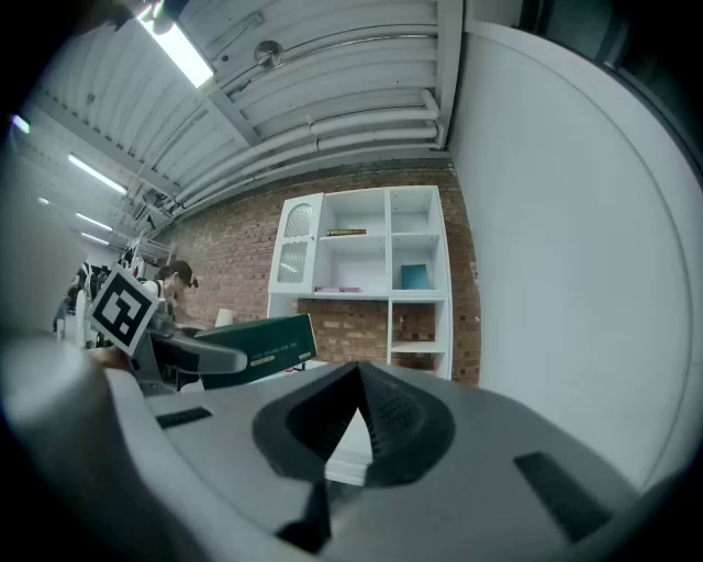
farther from lens, the spot at pixel (x=425, y=368) or the spot at pixel (x=302, y=173) ... The spot at pixel (x=302, y=173)
camera depth of the spot at pixel (x=220, y=351) ... 0.141 metres
distance from camera to the spot at pixel (x=378, y=324) ... 1.066 metres
the spot at pixel (x=360, y=305) distance from viewpoint ... 1.115 metres
